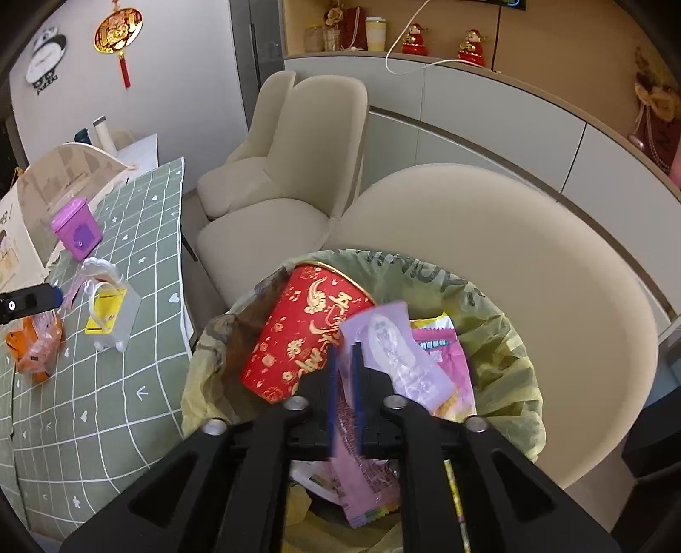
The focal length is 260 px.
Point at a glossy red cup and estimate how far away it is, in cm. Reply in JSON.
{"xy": [304, 335], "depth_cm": 13.5}
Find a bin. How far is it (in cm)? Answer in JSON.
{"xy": [502, 340], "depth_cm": 16.7}
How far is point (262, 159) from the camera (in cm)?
111.5
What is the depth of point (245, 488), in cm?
4.3
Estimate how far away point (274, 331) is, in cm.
14.0
